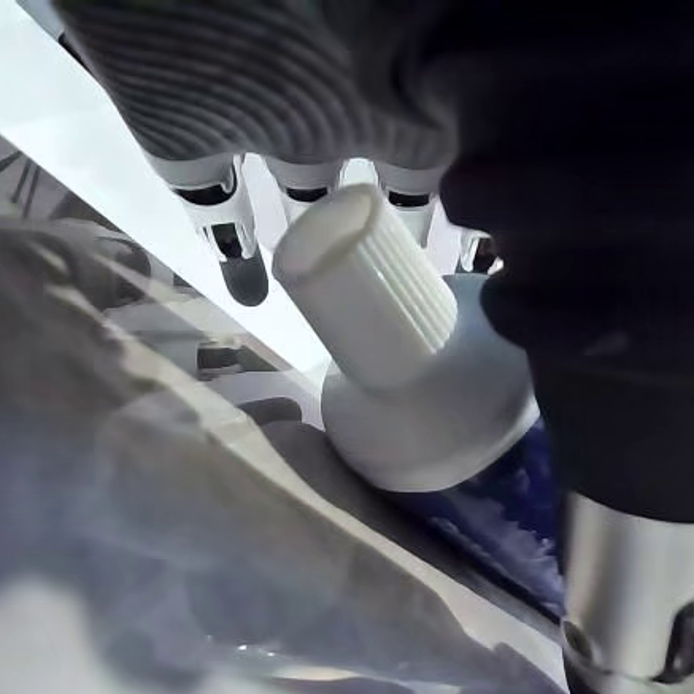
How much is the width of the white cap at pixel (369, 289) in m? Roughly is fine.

0.03 m or so.

